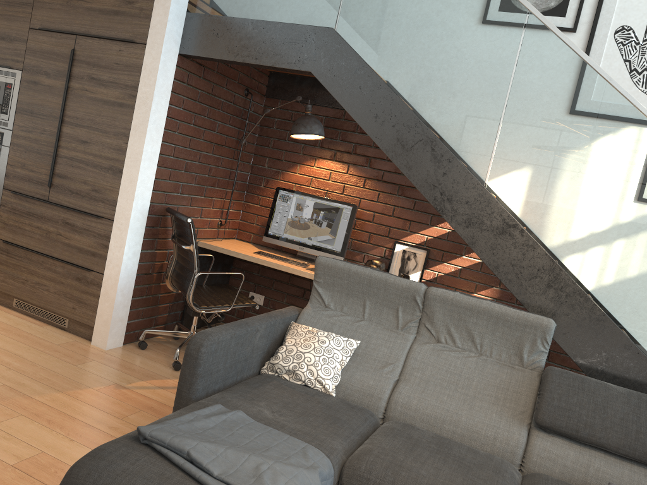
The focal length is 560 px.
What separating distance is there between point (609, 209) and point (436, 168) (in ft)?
2.87

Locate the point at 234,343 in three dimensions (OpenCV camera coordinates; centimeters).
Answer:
(-40, 45, 252)

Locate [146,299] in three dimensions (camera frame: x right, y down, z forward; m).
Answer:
(-1.25, 0.40, 3.97)

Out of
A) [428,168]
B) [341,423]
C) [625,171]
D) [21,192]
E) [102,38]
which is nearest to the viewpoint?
[341,423]

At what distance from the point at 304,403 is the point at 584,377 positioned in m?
1.31

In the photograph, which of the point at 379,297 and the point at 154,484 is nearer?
the point at 154,484

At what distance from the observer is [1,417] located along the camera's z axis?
2.60m

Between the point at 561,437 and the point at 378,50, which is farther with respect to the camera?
the point at 378,50

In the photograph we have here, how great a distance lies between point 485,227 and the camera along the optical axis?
294 cm

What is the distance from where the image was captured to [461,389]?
2720mm

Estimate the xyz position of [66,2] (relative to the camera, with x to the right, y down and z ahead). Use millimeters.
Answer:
(-1745, -1634, 3808)

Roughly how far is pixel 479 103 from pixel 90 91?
251cm

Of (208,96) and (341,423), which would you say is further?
(208,96)

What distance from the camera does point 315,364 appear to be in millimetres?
2729

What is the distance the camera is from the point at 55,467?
2.31 meters

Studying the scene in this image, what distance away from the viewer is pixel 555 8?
3892mm

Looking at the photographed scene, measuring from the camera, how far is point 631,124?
8.92 feet

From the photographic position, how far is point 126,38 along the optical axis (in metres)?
3.62

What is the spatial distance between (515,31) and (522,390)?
5.98 ft

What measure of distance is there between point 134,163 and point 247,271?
1.57m

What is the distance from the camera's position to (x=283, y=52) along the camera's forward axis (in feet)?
11.1

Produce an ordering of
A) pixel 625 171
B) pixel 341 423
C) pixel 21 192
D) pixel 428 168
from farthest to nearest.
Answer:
pixel 21 192 > pixel 428 168 > pixel 625 171 > pixel 341 423

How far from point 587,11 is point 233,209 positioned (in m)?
3.02
